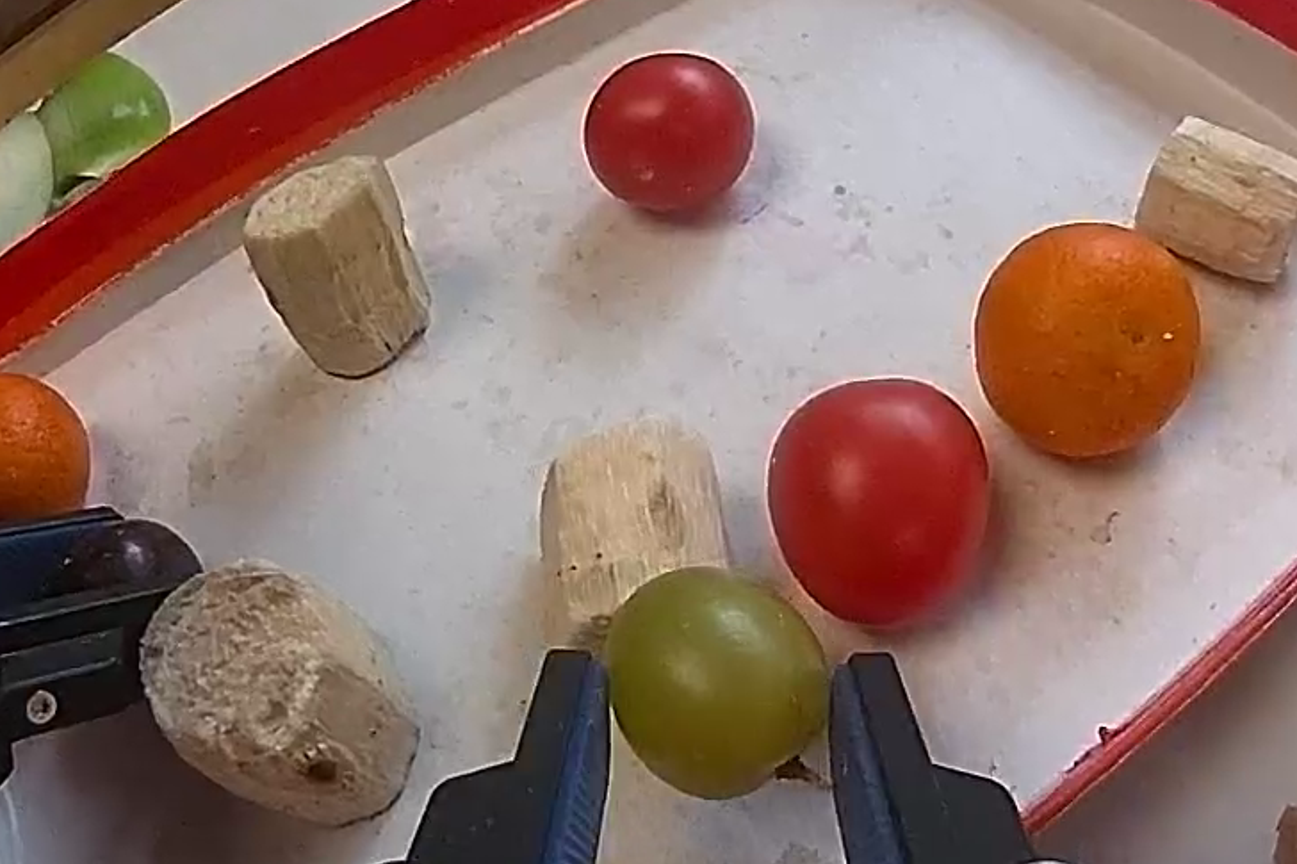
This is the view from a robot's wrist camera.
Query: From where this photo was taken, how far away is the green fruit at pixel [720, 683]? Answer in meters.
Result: 0.119 meters
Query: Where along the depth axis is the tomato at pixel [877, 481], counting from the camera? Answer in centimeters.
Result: 14.2 centimeters
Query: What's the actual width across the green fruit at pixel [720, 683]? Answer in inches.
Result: 1.1 inches
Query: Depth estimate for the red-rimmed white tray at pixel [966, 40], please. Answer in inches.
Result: 9.2 inches
